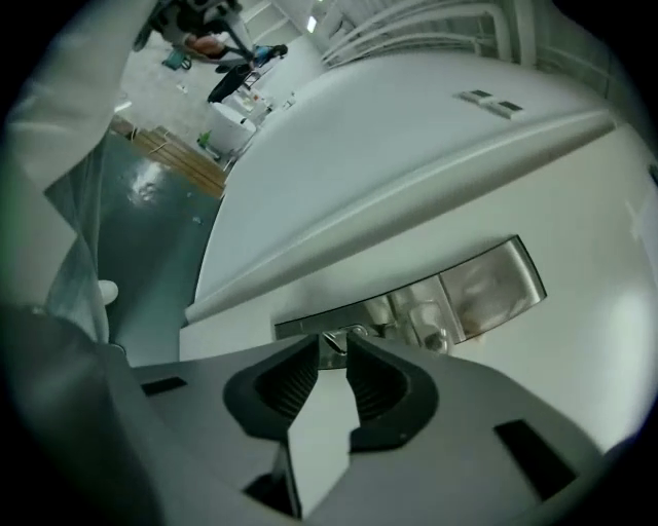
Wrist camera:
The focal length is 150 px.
Query: what depth is the spot at pixel x=248, y=230 at
Options: 530 millimetres | 251 millimetres | 119 millimetres
Result: 530 millimetres
Query: what depth is the spot at pixel x=322, y=214 at
Options: 168 millimetres | 342 millimetres
Result: 342 millimetres
Query: what depth is the spot at pixel x=321, y=403 at
Options: 75 millimetres | 35 millimetres | 17 millimetres | 159 millimetres
Result: 159 millimetres
Query: what depth is the spot at pixel x=319, y=180 at
Options: 135 millimetres | 78 millimetres | 236 millimetres | 411 millimetres
Result: 411 millimetres
Query: what depth is the spot at pixel x=344, y=312 at
Options: 178 millimetres | 101 millimetres
Result: 178 millimetres
Query: what depth is the spot at pixel x=472, y=263 at
Options: 124 millimetres | 63 millimetres
Result: 124 millimetres
